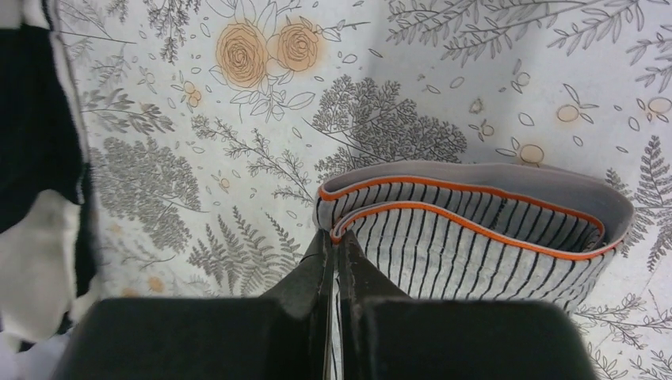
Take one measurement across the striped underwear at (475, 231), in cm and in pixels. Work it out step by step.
Real size: about 14.1 cm
Edge pixels: (314, 217), (620, 245)
Apparent size = sqrt((620 - 314)^2 + (245 - 217)^2) = 307 px
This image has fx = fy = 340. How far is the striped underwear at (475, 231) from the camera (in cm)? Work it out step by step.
Depth = focal length * real size / apparent size = 340 * 14.1 / 307 = 15.6 cm
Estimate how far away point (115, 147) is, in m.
0.291
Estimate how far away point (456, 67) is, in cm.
17.2
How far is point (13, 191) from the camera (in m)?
0.268
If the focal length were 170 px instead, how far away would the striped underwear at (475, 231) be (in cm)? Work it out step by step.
Depth = focal length * real size / apparent size = 170 * 14.1 / 307 = 7.8 cm
